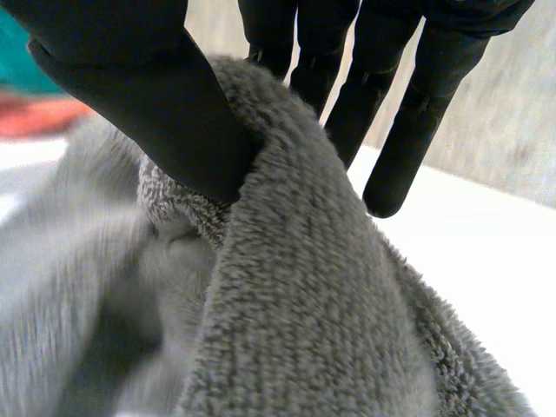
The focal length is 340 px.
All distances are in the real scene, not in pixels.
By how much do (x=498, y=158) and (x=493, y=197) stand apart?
0.216ft

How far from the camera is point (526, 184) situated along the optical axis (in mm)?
544

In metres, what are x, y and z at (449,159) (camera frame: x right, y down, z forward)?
(0.304, -0.081, 0.594)

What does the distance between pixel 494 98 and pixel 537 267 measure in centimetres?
26.7

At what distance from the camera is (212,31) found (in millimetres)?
775

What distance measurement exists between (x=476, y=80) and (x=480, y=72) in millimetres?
12

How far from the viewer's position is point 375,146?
65.7 centimetres

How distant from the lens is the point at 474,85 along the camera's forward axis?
0.540 m

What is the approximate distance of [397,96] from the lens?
0.608m

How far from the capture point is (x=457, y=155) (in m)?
0.584

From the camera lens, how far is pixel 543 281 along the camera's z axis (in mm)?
412

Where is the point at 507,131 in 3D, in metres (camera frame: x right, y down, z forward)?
(0.368, -0.117, 0.536)

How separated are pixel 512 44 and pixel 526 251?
303 mm

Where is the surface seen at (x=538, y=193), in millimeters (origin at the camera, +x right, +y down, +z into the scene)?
(418, -20, 538)

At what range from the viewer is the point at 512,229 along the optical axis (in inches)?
18.84

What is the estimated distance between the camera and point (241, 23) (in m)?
0.729

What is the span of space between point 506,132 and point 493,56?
4.69 inches
